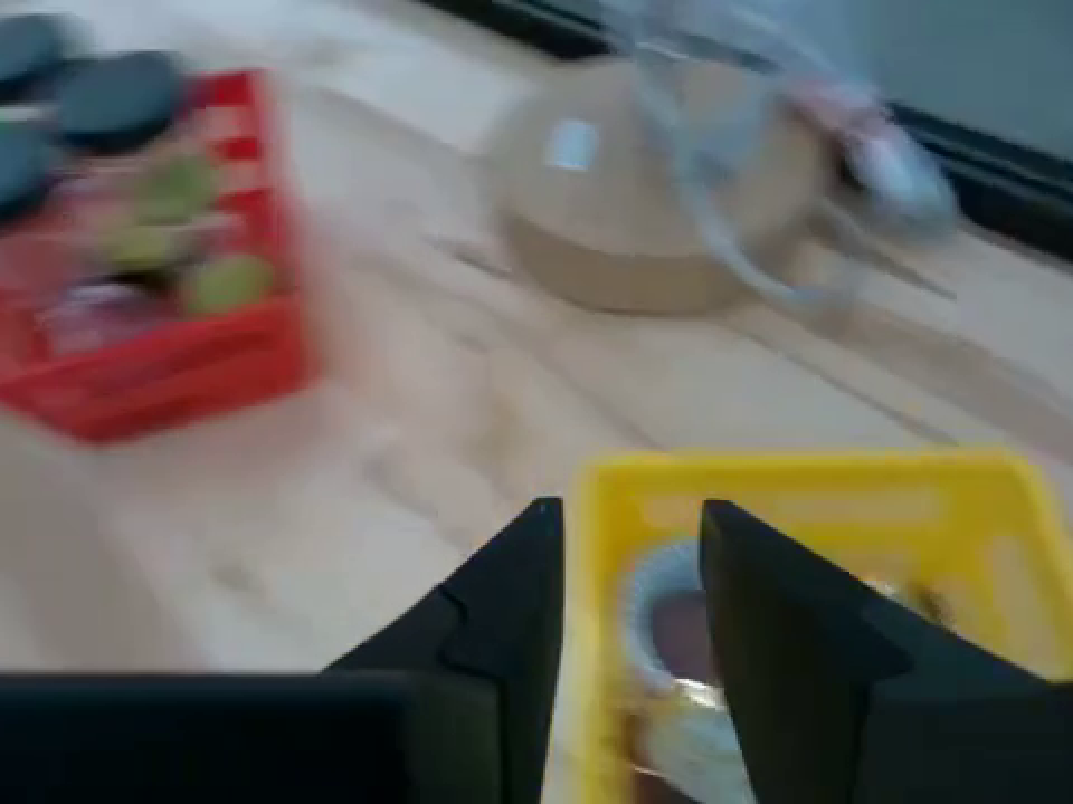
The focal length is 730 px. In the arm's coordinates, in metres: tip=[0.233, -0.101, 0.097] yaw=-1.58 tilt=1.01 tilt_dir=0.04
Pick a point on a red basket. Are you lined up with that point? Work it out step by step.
Red basket: pixel (202, 367)
Going straight down, the gripper lands at: (634, 666)
Gap right in the image ~ -0.142 m
Gap up in the image ~ 0.110 m
Image right, in the arm's axes = (cos(yaw), sin(yaw)) = (cos(-1.58), sin(-1.58)) = (-0.009, -1.000)
Image up, in the arm's axes = (-sin(yaw), cos(yaw)) = (1.000, -0.009)
Move = gap right * image right + gap up * image up = -0.142 * (-0.009, -1.000) + 0.110 * (1.000, -0.009) = (0.111, 0.141) m
Target = tip + move = (0.233, -0.101) + (0.111, 0.141) = (0.344, 0.040) m
Distance to move = sqrt(0.111**2 + 0.141**2) = 0.179 m
Lined up (within 0.02 m)? 0.179 >= 0.02, so no
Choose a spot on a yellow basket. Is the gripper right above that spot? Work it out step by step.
Yellow basket: pixel (937, 521)
Going straight down, the gripper lands at: (634, 666)
Gap right in the image ~ 0.085 m
Gap up in the image ~ 0.043 m
Image right, in the arm's axes = (cos(yaw), sin(yaw)) = (cos(-1.58), sin(-1.58)) = (-0.009, -1.000)
Image up, in the arm's axes = (-sin(yaw), cos(yaw)) = (1.000, -0.009)
Move = gap right * image right + gap up * image up = 0.085 * (-0.009, -1.000) + 0.043 * (1.000, -0.009) = (0.042, -0.085) m
Target = tip + move = (0.233, -0.101) + (0.042, -0.085) = (0.275, -0.186) m
Distance to move = sqrt(0.042**2 + (-0.085)**2) = 0.095 m
Lined up (within 0.02 m)? 0.095 >= 0.02, so no
